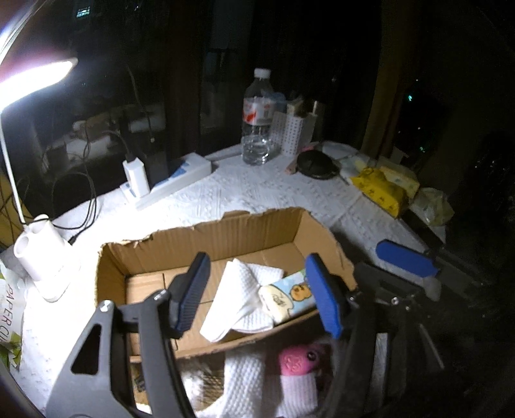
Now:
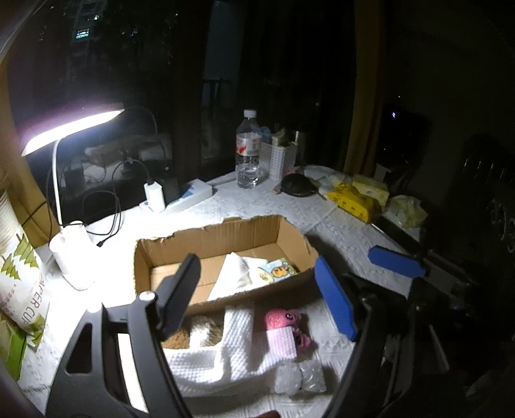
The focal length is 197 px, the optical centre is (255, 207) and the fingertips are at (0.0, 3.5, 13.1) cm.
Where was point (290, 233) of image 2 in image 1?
[315, 233]
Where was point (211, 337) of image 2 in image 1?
[206, 392]
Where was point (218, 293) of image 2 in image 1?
[215, 322]
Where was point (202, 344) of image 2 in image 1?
[194, 404]
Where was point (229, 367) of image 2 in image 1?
out of view
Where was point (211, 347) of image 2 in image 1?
[208, 409]
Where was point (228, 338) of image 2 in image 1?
[230, 404]
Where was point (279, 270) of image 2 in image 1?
[301, 289]
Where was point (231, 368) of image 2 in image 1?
out of view
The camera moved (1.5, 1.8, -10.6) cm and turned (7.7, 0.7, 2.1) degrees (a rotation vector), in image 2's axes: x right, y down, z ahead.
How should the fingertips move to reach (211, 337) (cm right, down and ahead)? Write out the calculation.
Same point in image 1: (206, 392)
Lens distortion: too large to triangulate
Estimated depth ≈ 19.1 cm
Right of the camera ≈ -5.2 cm
Down from the camera ≈ 15.4 cm
Offset = (right, down, depth) − fingertips = (-5.2, 15.4, 19.1) − (0.0, 3.5, 13.1) = (-5.2, 11.9, 6.0) cm
Between the fingers? no
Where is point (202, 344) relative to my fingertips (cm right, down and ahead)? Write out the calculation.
Same point in image 1: (194, 404)
Lens distortion: too large to triangulate
Estimated depth ≈ 18.0 cm
Right of the camera ≈ -6.1 cm
Down from the camera ≈ 15.8 cm
Offset = (right, down, depth) − fingertips = (-6.1, 15.8, 18.0) − (0.0, 3.5, 13.1) = (-6.1, 12.3, 4.9) cm
Between the fingers? no
